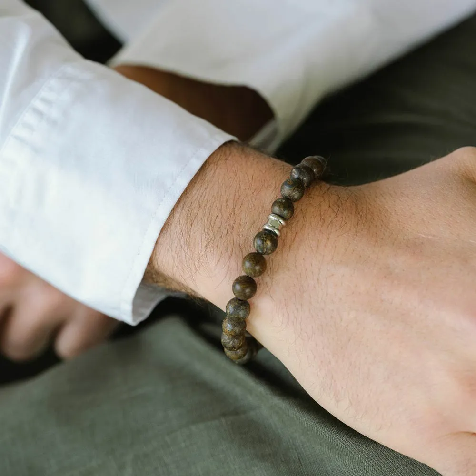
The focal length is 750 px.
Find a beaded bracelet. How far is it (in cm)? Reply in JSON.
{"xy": [257, 261], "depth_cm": 25.5}
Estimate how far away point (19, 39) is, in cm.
28.4
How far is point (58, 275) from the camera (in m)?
0.288
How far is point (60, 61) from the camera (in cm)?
28.8
